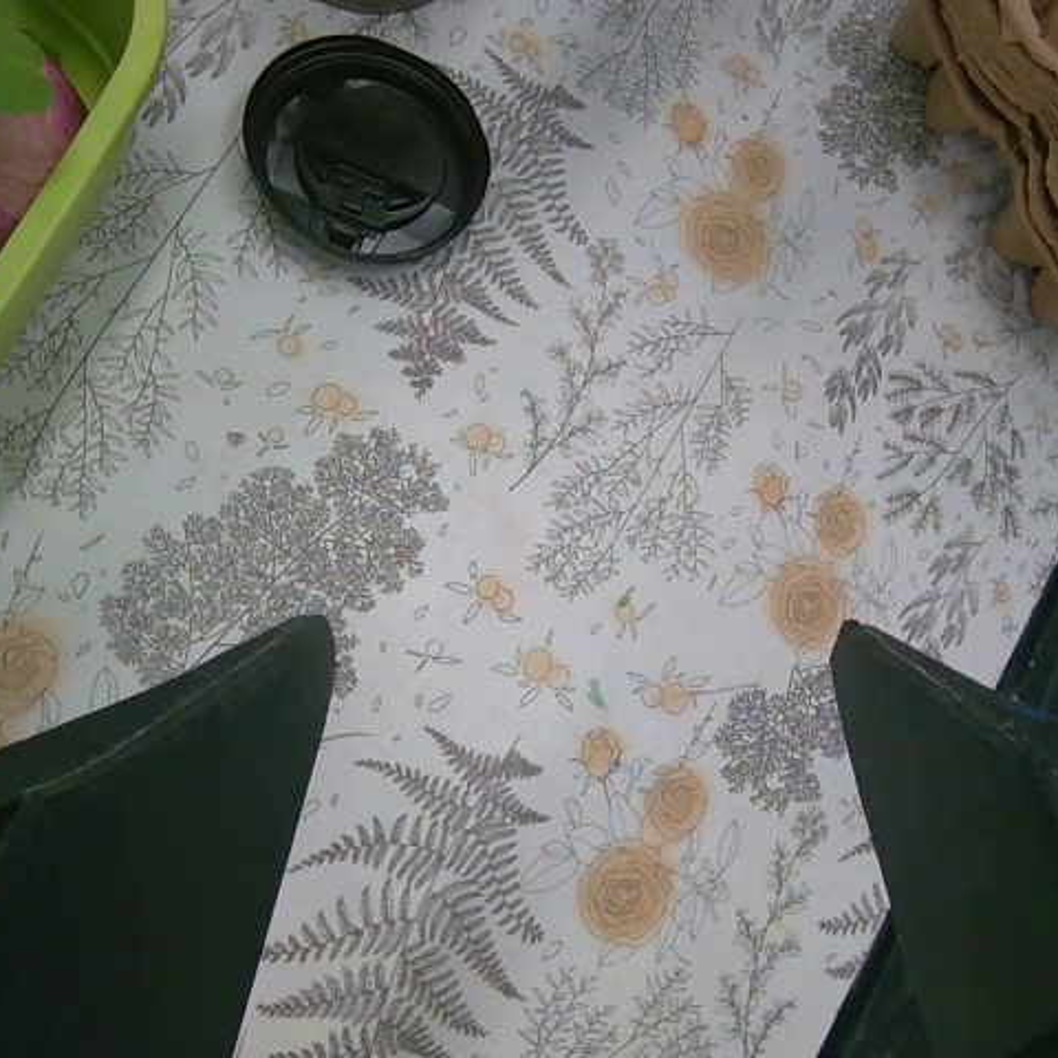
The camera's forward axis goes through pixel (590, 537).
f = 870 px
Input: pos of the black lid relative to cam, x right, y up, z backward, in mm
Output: (-89, 153, -342)
